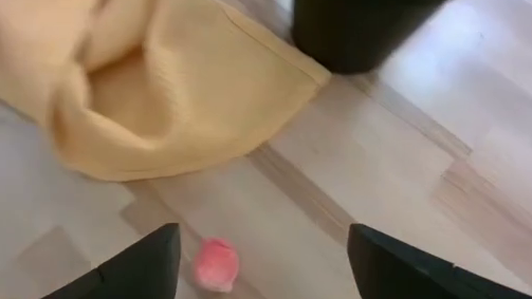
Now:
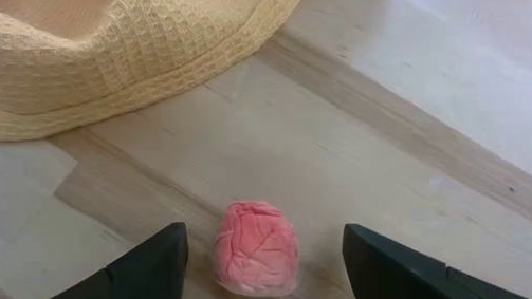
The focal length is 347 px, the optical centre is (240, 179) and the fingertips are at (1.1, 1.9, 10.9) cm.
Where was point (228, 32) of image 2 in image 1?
[228, 145]
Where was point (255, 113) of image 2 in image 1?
[237, 189]
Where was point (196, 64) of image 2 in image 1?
[208, 159]
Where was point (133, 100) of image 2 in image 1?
[170, 172]
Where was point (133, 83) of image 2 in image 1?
[172, 164]
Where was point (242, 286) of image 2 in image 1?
[203, 282]
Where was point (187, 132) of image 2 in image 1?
[197, 193]
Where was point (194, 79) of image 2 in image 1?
[206, 165]
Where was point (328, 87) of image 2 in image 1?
[284, 182]
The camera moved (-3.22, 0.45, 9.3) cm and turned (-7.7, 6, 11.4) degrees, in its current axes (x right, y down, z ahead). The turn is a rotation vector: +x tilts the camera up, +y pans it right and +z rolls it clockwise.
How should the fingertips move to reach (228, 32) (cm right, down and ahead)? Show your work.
In image 1: (228, 145)
Lens distortion: small
Corrected for the turn = (228, 145) rotated by (7.7, -6, -11.4) degrees = (179, 104)
Disparity in y = 104 − 32 = 72 px
Pixels from centre = 104 − 179 = -75 px
Depth = (focal length × move down − pixels from centre × move ahead) / disparity = (347 × 0.45 − (-75) × 9.3) / 72 = (156.15 − (-697.5)) / 72 = 853.65 / 72 = 11.9 cm
Right of the camera = (x − centre x) × depth / focal length = (228 − 240) × 11.9 / 347 = -0.4 cm
Down from the camera = (y − centre y) × depth / focal length = (32 − 179) × 11.9 / 347 = -5.0 cm
Offset = (right, down, depth) − fingertips = (-0.4, -5.0, 11.9) − (1.1, 1.9, 10.9) = (-1.5, -6.9, 1.0) cm
Would the fingertips close on that exact spot? no
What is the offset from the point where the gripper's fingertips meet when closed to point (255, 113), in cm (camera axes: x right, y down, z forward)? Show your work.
In image 1: (237, 189)
Lens distortion: small
Corrected for the turn = (237, 189) rotated by (7.7, -6, -11.4) degrees = (198, 146)
Disparity in x = 198 − 255 = -57 px
Pixels from centre = 198 − 240 = -42 px
Depth = (focal length × move right − pixels from centre × move ahead) / disparity = (347 × (-3.22) − (-42) × 9.3) / (-57) = (-1117.34 − (-390.6)) / (-57) = -726.74 / (-57) = 12.7 cm
Right of the camera = (x − centre x) × depth / focal length = (255 − 240) × 12.7 / 347 = 0.5 cm
Down from the camera = (y − centre y) × depth / focal length = (113 − 179) × 12.7 / 347 = -2.4 cm
Offset = (right, down, depth) − fingertips = (0.5, -2.4, 12.7) − (1.1, 1.9, 10.9) = (-0.6, -4.3, 1.8) cm
Would the fingertips close on that exact spot? no
